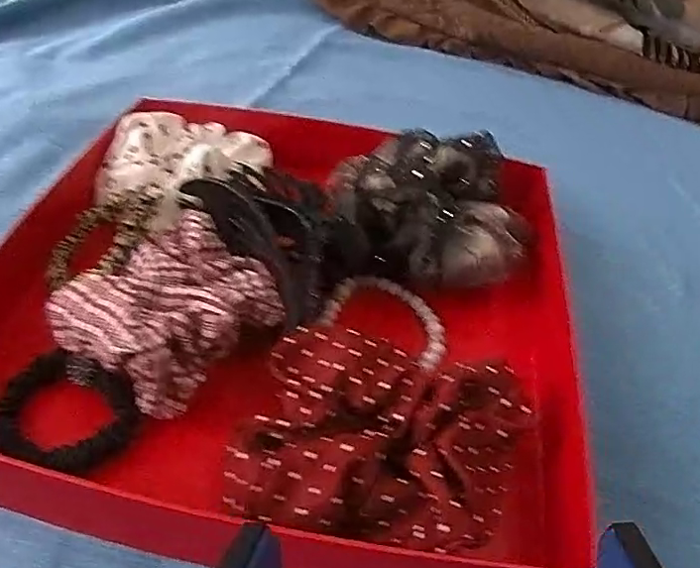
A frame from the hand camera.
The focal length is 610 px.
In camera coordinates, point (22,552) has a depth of 0.165 meters.
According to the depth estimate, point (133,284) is 0.221 meters from the camera.
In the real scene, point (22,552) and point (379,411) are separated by 0.131 meters, point to point.
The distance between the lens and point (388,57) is 0.514 meters.
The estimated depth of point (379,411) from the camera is 0.197 meters.
